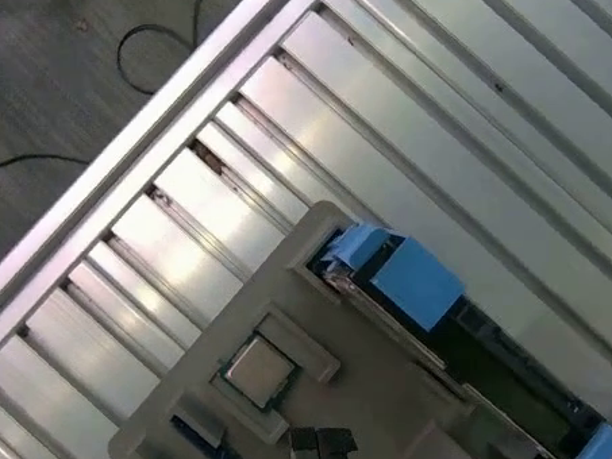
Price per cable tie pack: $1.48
Q: Distance of the ribbed metal table at pixel [462, 78] from the lens (metres)? Just the number.
A: 0.353
Q: Distance of the spot at pixel [489, 355] from the lens (metres)? Just the number.
A: 0.185
Q: I need the actual distance from the spot at pixel [489, 355] to the point at [538, 130], not the on-screen one. (in metres) Just the number.
A: 0.220
Q: Compute the depth of the chip at pixel [260, 371] in camera coordinates. (in metres) Just the number.
A: 0.316
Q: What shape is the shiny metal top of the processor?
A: It is roughly square.
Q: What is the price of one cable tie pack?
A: $1.48
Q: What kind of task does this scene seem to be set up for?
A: Handling or assembling computer parts
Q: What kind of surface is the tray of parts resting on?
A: It is resting on a silver metal surface with long parallel grooves.
